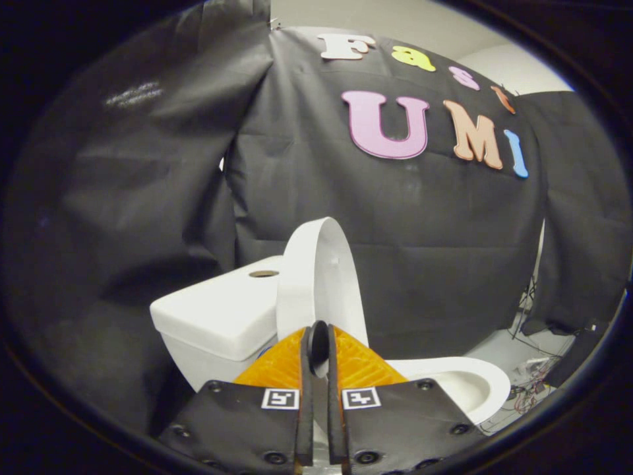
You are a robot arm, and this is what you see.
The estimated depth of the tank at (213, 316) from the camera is 159mm.
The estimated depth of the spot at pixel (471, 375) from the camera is 313mm.
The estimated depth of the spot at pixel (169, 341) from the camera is 160mm.
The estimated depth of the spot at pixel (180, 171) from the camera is 342mm.
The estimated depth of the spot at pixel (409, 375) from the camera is 354mm.
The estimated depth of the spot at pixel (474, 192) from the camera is 647mm.
